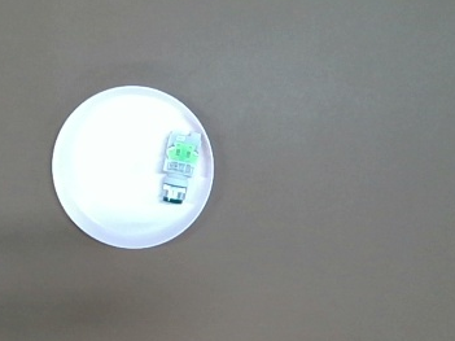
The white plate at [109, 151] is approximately 18 centimeters in width.
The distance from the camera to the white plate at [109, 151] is 58 centimeters.
